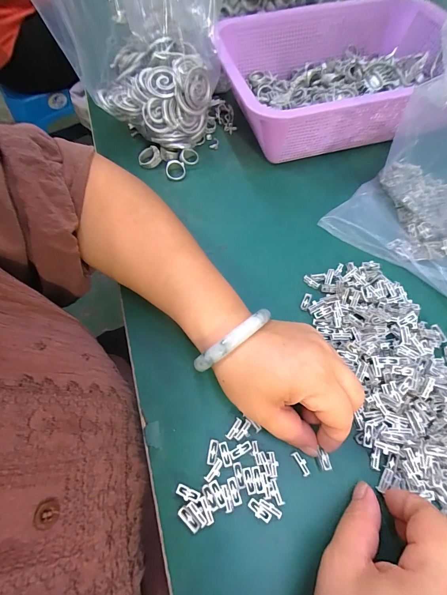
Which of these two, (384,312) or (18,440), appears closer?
(18,440)

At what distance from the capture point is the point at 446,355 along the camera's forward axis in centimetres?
25.4

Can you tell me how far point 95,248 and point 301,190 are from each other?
0.766 feet

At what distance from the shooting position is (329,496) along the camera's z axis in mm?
209

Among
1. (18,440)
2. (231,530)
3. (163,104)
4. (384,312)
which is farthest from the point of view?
(163,104)

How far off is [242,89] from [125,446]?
34.0 centimetres

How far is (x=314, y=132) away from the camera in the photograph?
0.33m

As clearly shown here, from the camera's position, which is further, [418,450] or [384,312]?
[384,312]

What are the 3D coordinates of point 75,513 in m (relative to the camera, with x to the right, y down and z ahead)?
(-0.085, 0.124, 0.174)

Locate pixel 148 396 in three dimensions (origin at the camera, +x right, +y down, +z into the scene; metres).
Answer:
(-0.060, 0.080, 0.244)

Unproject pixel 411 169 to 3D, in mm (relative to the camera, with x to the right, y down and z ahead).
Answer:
(210, -143, 339)

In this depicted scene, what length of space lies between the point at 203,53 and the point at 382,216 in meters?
0.27

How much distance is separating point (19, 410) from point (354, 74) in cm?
51.5

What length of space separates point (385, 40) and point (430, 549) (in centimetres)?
59.0

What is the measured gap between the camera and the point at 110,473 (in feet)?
0.66

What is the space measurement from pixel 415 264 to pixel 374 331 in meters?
0.10

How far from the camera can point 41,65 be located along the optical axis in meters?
0.80

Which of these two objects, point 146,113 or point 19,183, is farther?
point 146,113

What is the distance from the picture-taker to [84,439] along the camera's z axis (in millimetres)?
193

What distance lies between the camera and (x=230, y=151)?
15.20 inches

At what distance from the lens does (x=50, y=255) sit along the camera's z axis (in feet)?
0.76

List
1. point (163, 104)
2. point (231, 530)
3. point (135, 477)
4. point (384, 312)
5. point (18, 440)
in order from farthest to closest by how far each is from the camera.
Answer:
point (163, 104)
point (384, 312)
point (135, 477)
point (231, 530)
point (18, 440)

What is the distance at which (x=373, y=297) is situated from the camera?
0.27 meters
